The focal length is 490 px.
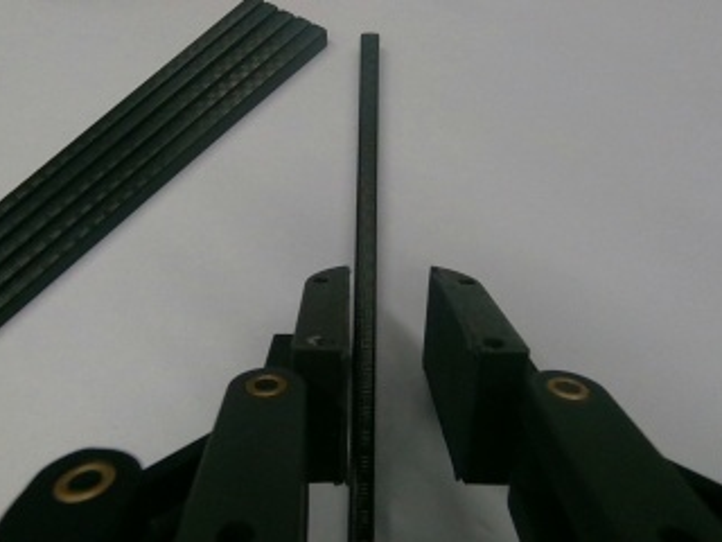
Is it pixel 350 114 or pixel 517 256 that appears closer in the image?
pixel 517 256

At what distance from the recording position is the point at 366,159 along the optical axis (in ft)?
0.46

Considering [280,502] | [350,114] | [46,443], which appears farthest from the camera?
[350,114]

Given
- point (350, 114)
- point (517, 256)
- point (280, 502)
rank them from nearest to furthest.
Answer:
1. point (280, 502)
2. point (517, 256)
3. point (350, 114)

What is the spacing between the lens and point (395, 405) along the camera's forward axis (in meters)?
0.10

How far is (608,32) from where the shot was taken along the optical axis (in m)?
0.17

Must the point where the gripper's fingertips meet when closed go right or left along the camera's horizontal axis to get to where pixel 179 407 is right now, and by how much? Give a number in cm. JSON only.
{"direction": "left", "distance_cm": 4.5}

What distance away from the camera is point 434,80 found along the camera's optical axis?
0.518 ft

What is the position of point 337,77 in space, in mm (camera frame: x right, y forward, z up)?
(-8, 158, 62)

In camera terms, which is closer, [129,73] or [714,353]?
[714,353]

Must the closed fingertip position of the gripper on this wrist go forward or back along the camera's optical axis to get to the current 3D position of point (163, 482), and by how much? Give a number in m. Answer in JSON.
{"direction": "back", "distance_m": 0.053}

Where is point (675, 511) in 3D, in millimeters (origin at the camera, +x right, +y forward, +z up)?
(30, 48, -23)

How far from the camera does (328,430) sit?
7.3 cm

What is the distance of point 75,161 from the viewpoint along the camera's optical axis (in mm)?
136

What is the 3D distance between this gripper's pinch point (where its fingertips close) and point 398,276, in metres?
0.01

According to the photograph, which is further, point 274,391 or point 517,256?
point 517,256

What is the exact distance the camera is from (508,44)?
0.545ft

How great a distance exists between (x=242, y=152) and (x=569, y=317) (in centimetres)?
10.0

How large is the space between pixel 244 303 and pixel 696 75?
158 mm

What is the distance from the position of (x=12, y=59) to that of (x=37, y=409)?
0.12 meters

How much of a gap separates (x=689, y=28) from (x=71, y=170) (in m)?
0.20

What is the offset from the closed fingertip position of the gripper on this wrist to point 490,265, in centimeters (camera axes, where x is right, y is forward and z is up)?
(2.9, 1.5, 0.8)

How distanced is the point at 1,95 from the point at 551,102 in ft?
0.57

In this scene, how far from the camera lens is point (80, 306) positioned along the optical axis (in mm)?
120

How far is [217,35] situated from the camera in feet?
0.52

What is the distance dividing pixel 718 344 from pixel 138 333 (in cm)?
13.9

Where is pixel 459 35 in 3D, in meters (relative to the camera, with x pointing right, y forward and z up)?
(0.033, 0.168, 0.080)
